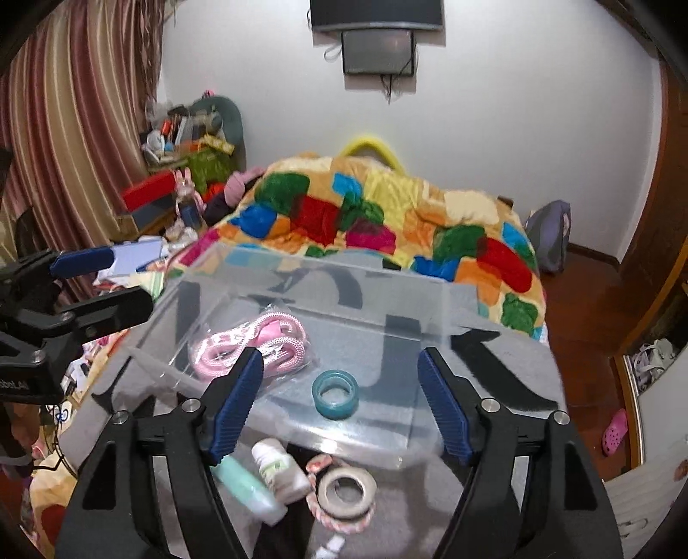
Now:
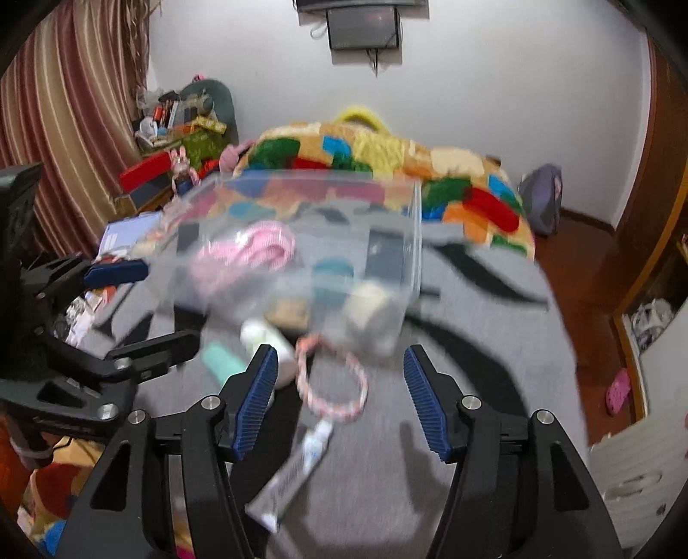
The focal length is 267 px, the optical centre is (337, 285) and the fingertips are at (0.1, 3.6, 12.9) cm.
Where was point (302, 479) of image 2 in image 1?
out of view
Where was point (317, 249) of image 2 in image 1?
[329, 340]
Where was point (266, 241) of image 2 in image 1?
[275, 338]
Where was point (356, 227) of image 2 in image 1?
[371, 313]
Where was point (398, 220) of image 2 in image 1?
[415, 307]
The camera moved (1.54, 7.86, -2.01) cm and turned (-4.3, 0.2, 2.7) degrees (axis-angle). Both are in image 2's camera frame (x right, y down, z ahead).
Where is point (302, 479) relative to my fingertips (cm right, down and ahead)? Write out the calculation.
Same point in image 1: out of view, so can't triangulate
Estimated depth ≈ 12.8 cm
Right of the camera ≈ -2.1 cm
Down from the camera ≈ 11.7 cm
From the fingertips = (right, down, depth) − fingertips = (-2.1, 11.7, 12.8) − (0.1, 3.6, 12.9) = (-2.2, 8.1, -0.1) cm
If I closed now, would that point be between the fingertips? no
